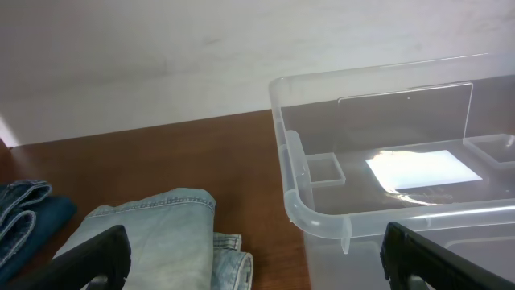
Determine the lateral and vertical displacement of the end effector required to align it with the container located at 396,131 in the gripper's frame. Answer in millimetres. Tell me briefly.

It's 209 mm to the right and 82 mm down.

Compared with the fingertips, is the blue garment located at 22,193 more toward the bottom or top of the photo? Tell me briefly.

The blue garment located at 22,193 is closer to the top edge than the fingertips.

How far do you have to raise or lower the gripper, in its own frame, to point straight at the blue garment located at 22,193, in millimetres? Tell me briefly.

It's 116 mm down in the gripper's frame.

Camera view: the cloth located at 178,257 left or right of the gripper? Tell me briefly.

My answer: left.

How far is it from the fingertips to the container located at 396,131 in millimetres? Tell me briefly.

I'd put it at 369 mm.

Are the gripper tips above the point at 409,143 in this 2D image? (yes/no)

No.

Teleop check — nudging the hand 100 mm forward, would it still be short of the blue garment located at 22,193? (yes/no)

yes

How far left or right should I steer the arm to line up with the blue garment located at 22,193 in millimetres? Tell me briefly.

It comes to 284 mm to the left.

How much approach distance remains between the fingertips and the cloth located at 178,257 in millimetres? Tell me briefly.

The cloth located at 178,257: 105 mm.

